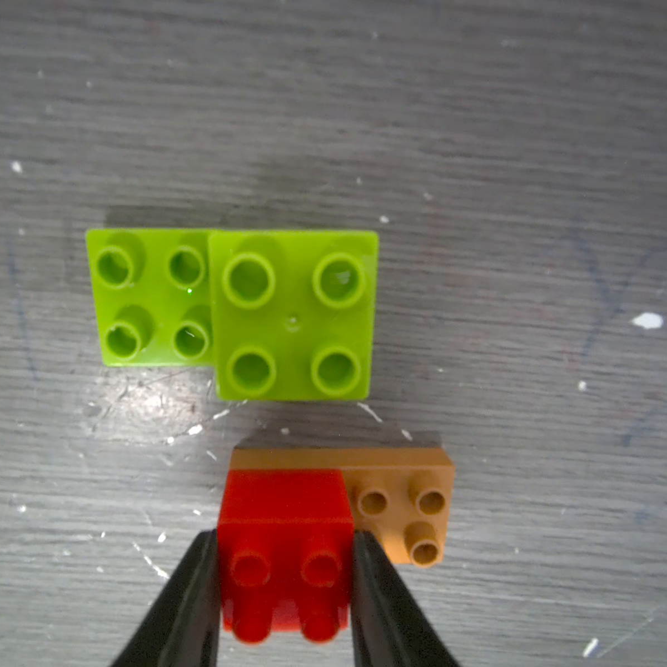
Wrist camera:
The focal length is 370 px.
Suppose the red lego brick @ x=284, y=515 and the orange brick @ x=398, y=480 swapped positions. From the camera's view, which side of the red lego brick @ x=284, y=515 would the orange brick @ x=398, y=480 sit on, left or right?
left
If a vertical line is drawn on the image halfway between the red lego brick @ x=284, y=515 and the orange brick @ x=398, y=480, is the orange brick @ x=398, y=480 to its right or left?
right
